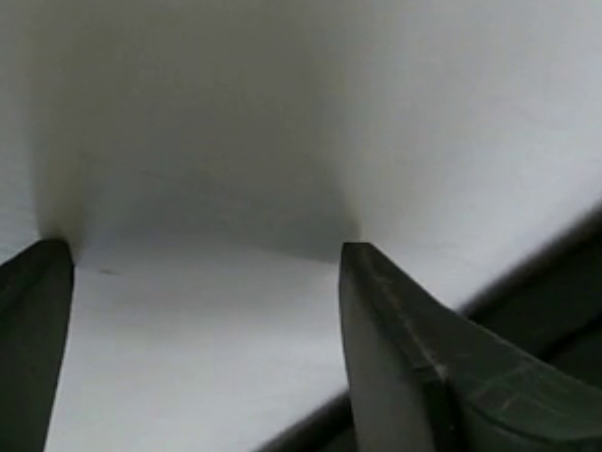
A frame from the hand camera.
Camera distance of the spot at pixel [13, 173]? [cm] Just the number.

12.9

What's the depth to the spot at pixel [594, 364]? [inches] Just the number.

6.2

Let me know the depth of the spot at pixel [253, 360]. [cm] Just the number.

18.4

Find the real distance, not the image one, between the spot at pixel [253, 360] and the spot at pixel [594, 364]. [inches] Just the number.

2.8

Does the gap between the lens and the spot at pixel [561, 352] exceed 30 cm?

no

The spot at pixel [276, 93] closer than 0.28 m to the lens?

yes

